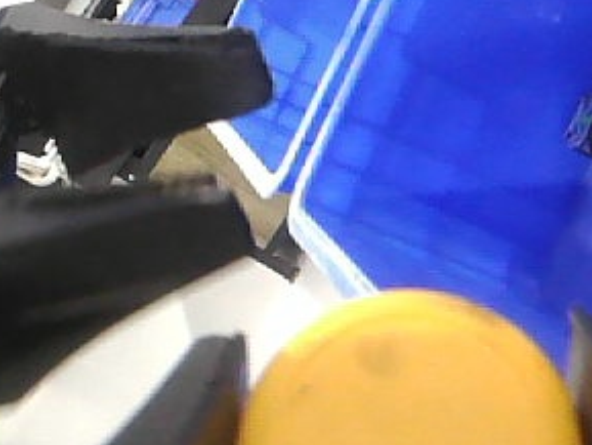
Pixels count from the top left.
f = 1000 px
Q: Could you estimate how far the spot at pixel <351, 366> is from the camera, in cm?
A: Close to 11.0 cm.
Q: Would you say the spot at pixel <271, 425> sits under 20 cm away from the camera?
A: yes
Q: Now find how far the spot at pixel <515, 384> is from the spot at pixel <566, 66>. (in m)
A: That's roughly 0.486 m.
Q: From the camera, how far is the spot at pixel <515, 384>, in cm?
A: It's 10.8 cm away.
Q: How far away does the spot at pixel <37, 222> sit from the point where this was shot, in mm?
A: 224 mm or so.
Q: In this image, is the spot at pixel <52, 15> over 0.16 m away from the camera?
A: yes
